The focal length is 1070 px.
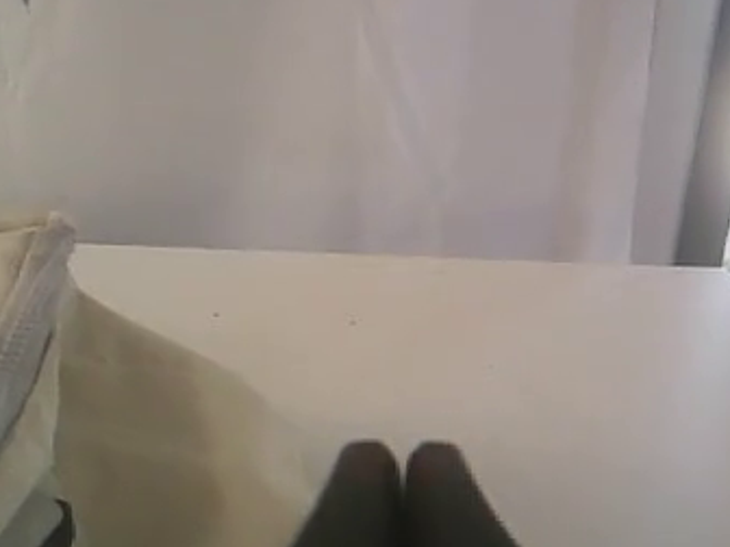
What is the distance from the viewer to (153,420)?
1.505ft

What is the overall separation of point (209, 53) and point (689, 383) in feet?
1.24

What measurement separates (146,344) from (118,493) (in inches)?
2.84

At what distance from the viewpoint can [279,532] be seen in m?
0.44

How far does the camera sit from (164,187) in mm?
770

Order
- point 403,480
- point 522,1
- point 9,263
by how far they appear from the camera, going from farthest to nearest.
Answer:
point 522,1
point 9,263
point 403,480

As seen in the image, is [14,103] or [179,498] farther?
[14,103]

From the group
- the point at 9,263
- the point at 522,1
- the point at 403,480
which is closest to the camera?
the point at 403,480

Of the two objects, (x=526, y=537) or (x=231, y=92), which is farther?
(x=231, y=92)

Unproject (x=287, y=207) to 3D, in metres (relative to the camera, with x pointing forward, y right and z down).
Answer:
(0.781, -0.056, -0.048)

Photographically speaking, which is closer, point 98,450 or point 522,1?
point 98,450

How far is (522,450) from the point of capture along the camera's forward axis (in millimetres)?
537

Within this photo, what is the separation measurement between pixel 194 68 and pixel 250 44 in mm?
42

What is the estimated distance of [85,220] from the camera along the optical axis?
2.554 feet

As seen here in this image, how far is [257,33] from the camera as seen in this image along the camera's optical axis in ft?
2.37

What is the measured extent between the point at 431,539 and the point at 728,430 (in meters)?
0.51

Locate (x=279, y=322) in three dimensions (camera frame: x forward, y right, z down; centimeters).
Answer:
(66.1, -5.3, 3.0)

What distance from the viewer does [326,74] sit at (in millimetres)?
738

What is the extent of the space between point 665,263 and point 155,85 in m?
0.41

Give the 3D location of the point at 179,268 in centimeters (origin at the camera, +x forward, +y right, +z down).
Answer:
(73.4, -12.7, -0.4)

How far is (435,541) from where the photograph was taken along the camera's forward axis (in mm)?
94

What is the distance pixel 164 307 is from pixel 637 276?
13.35 inches

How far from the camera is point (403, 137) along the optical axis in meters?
0.76
